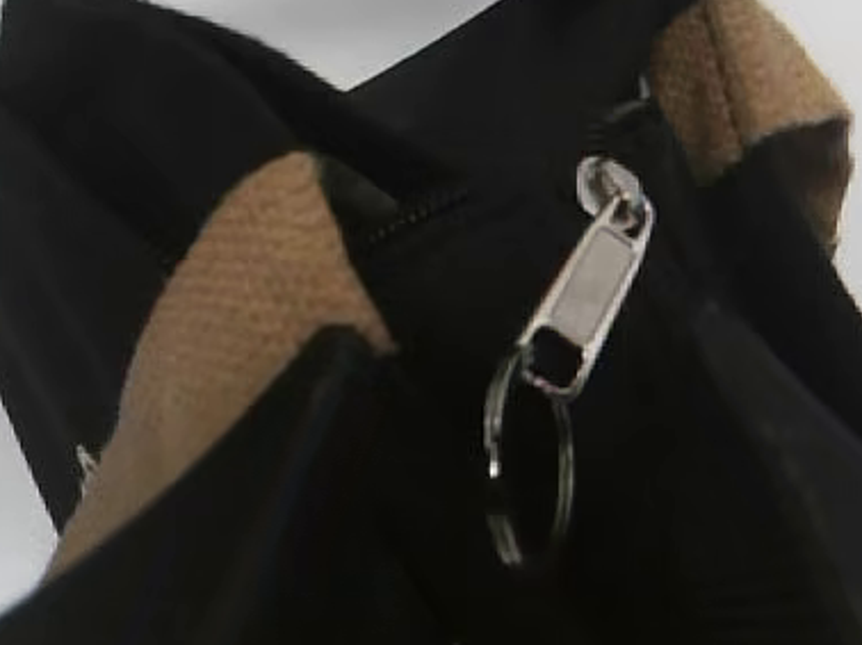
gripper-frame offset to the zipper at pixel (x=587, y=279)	Right 0.7 cm, then up 0.7 cm, then forward 1.7 cm.
